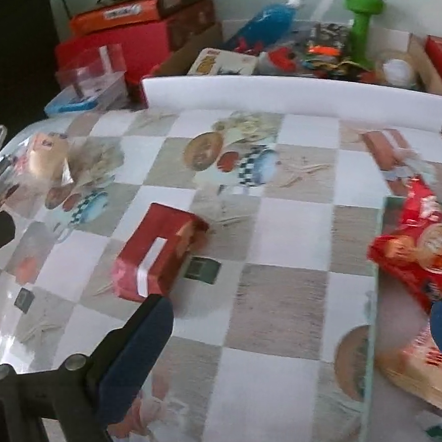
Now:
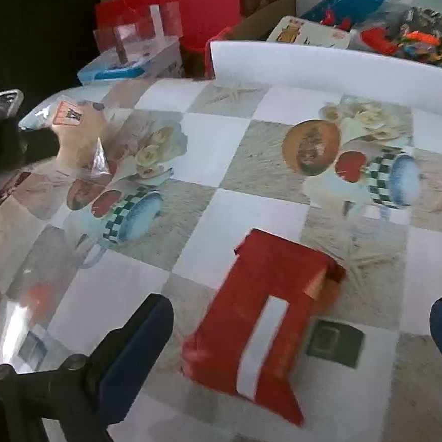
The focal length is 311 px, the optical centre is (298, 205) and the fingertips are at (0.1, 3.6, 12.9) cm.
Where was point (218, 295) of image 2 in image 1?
[129, 240]
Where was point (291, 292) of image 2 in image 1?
[169, 234]
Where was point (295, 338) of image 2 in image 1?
[169, 259]
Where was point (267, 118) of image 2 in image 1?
[177, 135]
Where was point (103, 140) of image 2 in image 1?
[68, 160]
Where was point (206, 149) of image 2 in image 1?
[136, 160]
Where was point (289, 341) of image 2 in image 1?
[164, 260]
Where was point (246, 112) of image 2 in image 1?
[164, 131]
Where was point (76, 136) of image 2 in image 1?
[49, 158]
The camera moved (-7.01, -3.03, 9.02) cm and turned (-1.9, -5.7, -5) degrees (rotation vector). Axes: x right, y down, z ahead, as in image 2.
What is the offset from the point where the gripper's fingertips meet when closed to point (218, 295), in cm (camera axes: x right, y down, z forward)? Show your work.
In image 1: (129, 240)
Lens distortion: large, but it has little effect on this depth
Corrected for the turn = (129, 240) rotated by (1.9, 5.7, 5) degrees = (166, 215)
Shift in y = 215 - 295 = -80 px
Pixels from centre = 215 - 205 = 10 px
Depth = (focal length * move down - pixels from centre * move ahead) / shift = (311 * (-3.03) - 10 * 9.02) / (-80) = (-942.33 - 90.2) / (-80) = -1032.53 / (-80) = 12.9 cm
Right of the camera: about -3.5 cm
Down from the camera: about 3.9 cm
Offset = (right, down, depth) - fingertips = (-3.5, 3.9, 12.9) - (0.1, 3.6, 12.9) = (-3.6, 0.3, 0.0) cm
Between the fingers? maybe
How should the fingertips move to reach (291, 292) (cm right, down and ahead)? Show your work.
In image 1: (169, 234)
Lens distortion: too large to triangulate
Depth by eye: about 12.7 cm
Right of the camera = (x - centre x) * depth / focal length = (291 - 298) * 12.7 / 311 = -0.3 cm
Down from the camera = (y - centre y) * depth / focal length = (292 - 205) * 12.7 / 311 = 3.6 cm
Offset = (right, down, depth) - fingertips = (-0.3, 3.6, 12.7) - (0.1, 3.6, 12.9) = (-0.4, 0.0, -0.2) cm
Between the fingers? yes
